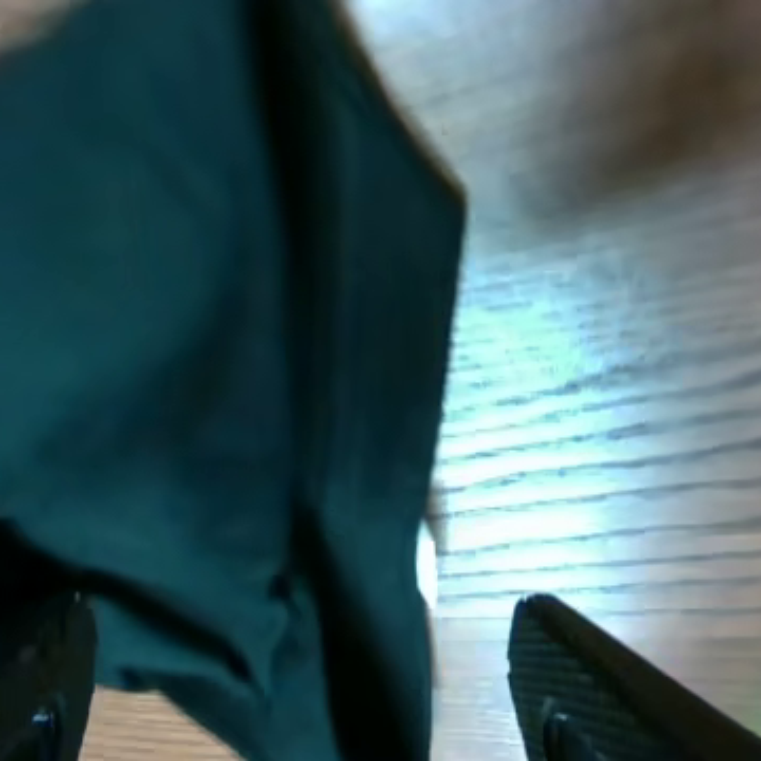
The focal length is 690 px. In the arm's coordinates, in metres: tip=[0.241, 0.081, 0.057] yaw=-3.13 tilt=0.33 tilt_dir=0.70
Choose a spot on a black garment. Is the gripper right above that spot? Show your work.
Black garment: pixel (41, 345)
Where the gripper would land: (375, 380)
Gap right in the image ≈ -0.072 m
Gap up in the image ≈ 0.002 m
Image right, in the arm's axes = (cos(yaw), sin(yaw)) = (cos(-3.13), sin(-3.13)) = (-1.000, -0.012)
Image up, in the arm's axes = (-sin(yaw), cos(yaw)) = (0.012, -1.000)
Move = gap right · image right + gap up · image up = -0.072 · (-1.000, -0.012) + 0.002 · (0.012, -1.000) = (0.072, -0.001) m
Target = tip + move = (0.241, 0.081) + (0.072, -0.001) = (0.313, 0.080) m
Length of the move = √(0.072² + (-0.001)²) = 0.072 m
Lined up (within 0.02 m)? 0.072 ≥ 0.02, so no
